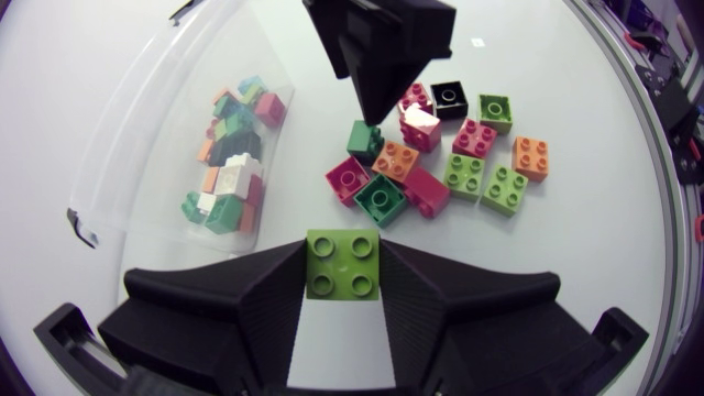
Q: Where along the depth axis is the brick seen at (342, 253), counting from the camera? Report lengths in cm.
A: 9.7 centimetres.
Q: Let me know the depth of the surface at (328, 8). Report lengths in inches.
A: 6.3 inches.
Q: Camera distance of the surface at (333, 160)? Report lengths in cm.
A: 25.4 centimetres.
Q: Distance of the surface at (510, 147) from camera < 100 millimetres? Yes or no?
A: No.
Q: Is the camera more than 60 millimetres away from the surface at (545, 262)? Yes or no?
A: Yes.
